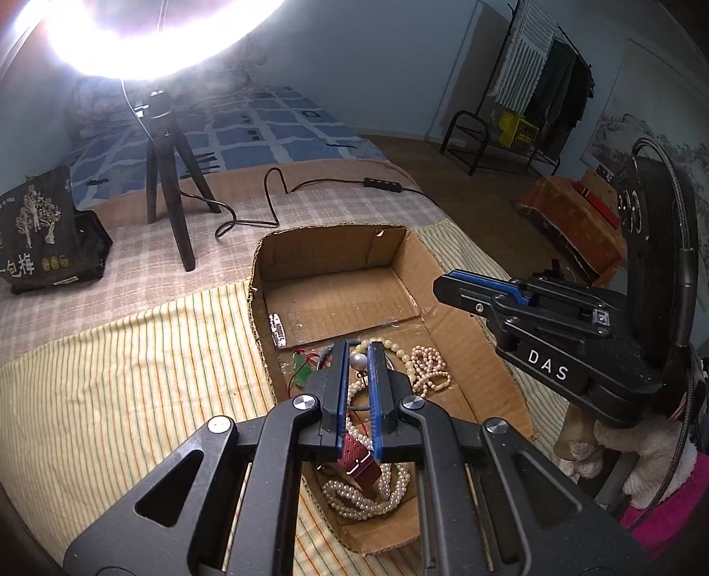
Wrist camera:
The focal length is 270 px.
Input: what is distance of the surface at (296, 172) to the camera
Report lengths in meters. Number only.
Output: 0.455
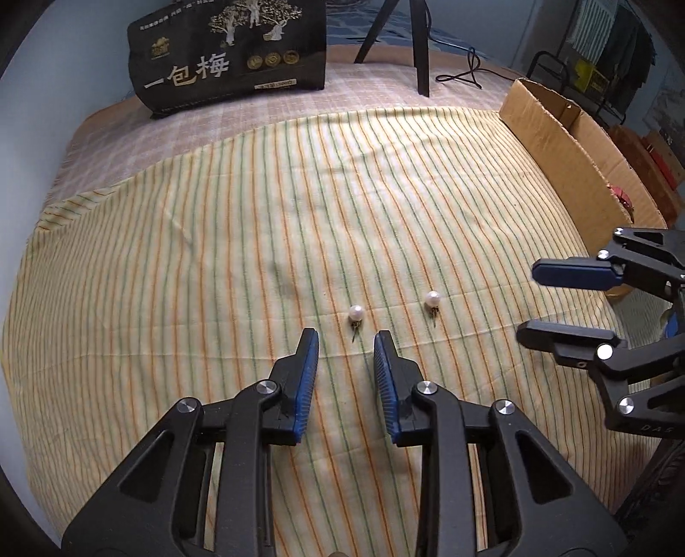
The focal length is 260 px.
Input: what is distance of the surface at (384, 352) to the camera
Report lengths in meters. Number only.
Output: 0.102
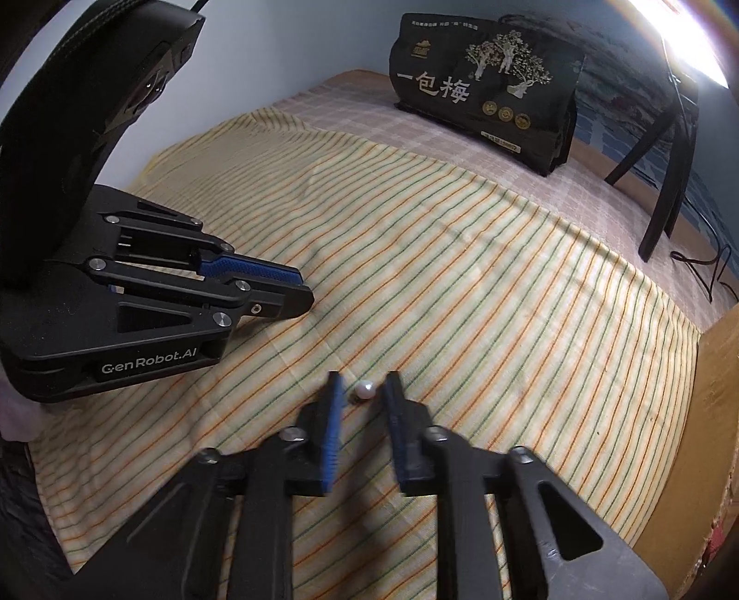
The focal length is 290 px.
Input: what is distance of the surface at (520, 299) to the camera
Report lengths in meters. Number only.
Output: 0.142
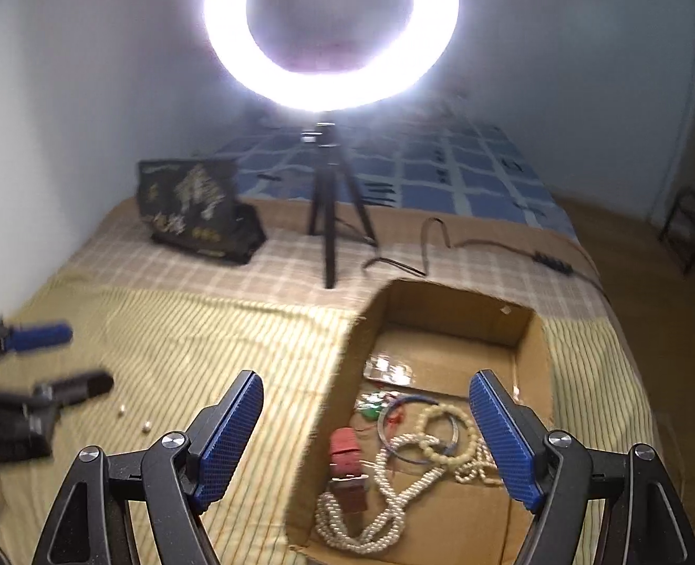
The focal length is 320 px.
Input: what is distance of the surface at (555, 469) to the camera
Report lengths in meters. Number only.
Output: 0.059
